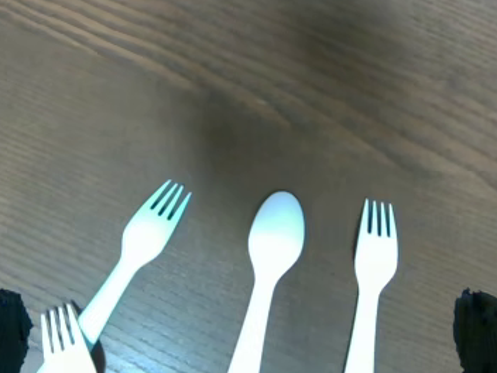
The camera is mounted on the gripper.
Q: Am I, at my fingertips, closer than 0.4 meters to the white spoon? True or false?
A: True.
Q: Quick sanity check: is the fork at x=150, y=229 closer than 0.1 meters to the end effector tips? True or false?
A: False.
